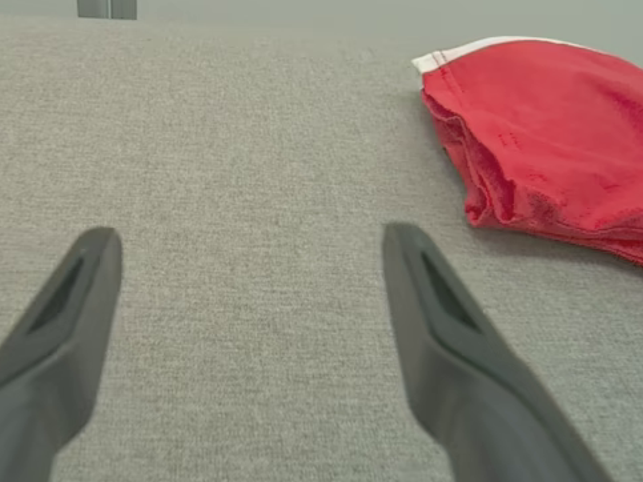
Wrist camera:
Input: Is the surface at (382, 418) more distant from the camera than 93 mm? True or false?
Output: true
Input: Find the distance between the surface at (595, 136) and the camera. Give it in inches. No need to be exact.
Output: 13 in
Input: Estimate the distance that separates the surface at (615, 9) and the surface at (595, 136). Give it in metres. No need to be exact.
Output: 0.64 m
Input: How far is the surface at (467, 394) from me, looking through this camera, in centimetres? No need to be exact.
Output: 8 cm
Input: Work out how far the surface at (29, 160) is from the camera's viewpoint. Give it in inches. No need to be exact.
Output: 11 in
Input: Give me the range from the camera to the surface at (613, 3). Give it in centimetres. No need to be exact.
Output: 87 cm
